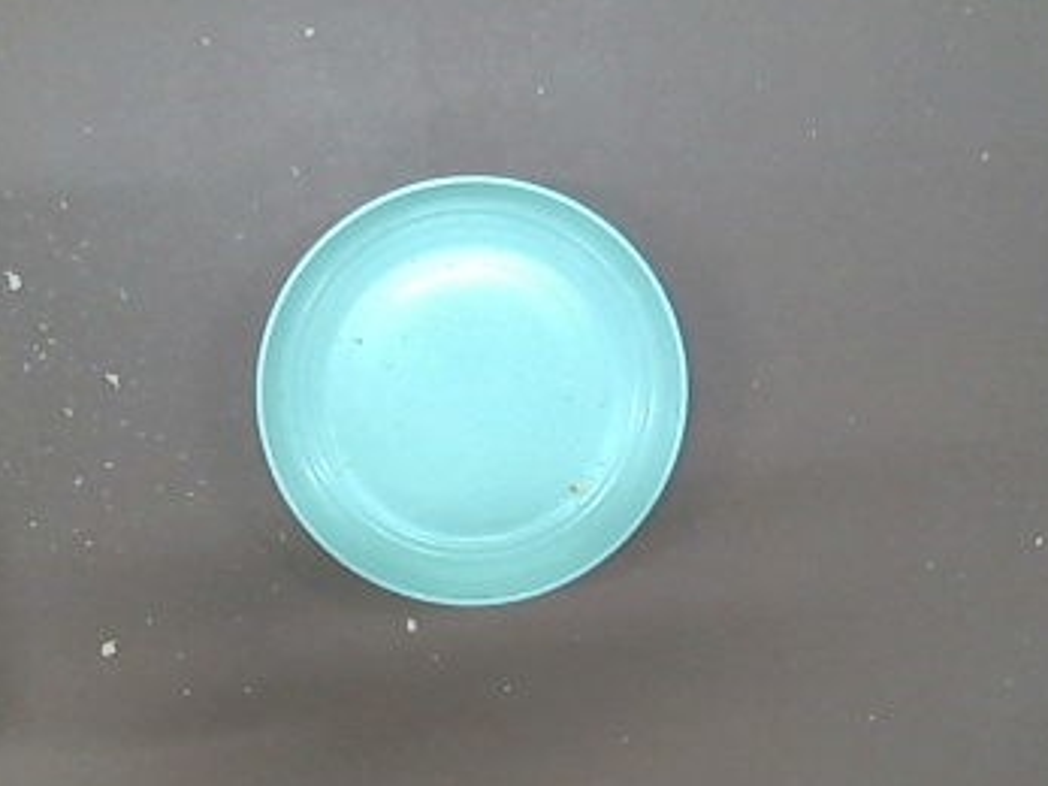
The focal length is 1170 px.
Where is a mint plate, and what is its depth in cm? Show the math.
Pixel: (472, 388)
Endpoints: (295, 273), (652, 511)
Apparent size = √((652 - 295)² + (511 - 273)²) = 429 px
Actual size ≈ 20.0 cm
Distance = focal length · actual size / apparent size = 1170 · 20.0 / 429 = 54.5 cm
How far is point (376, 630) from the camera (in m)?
0.583
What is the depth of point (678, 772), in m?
0.594
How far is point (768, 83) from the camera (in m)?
0.539
